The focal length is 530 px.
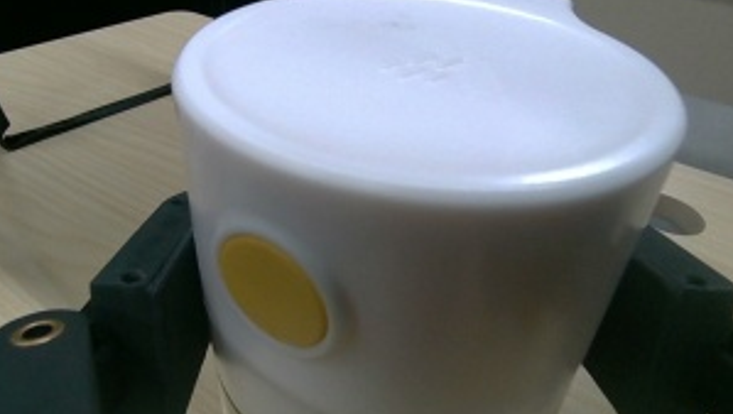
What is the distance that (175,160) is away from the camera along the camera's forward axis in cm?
31.2

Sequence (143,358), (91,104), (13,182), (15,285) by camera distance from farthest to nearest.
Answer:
(91,104) > (13,182) > (15,285) > (143,358)

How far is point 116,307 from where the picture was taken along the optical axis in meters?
0.066

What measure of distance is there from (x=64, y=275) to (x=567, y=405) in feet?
0.710

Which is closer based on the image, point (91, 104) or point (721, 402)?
point (721, 402)

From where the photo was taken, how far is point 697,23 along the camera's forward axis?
1.263m

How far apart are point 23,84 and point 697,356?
430 mm

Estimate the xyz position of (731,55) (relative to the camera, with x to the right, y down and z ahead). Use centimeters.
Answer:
(84.4, -35.3, 126.5)

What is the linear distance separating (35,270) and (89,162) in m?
0.090

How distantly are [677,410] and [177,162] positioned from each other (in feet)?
0.944

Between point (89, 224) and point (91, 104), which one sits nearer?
point (89, 224)

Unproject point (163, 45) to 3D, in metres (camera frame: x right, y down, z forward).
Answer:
(-0.181, -0.144, 0.456)

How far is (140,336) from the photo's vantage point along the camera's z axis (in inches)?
2.62

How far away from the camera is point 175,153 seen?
12.54 inches

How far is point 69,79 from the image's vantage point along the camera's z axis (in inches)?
15.07

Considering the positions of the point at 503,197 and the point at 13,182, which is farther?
the point at 13,182

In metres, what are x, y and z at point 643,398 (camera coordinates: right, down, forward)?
(0.037, 0.025, 0.074)

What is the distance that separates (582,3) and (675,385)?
1.486m

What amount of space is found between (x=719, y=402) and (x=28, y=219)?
0.929 ft

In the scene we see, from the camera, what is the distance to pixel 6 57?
1.315 ft

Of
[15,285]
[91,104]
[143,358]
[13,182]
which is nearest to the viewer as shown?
[143,358]

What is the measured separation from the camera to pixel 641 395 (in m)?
0.075

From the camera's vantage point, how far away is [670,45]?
51.67 inches
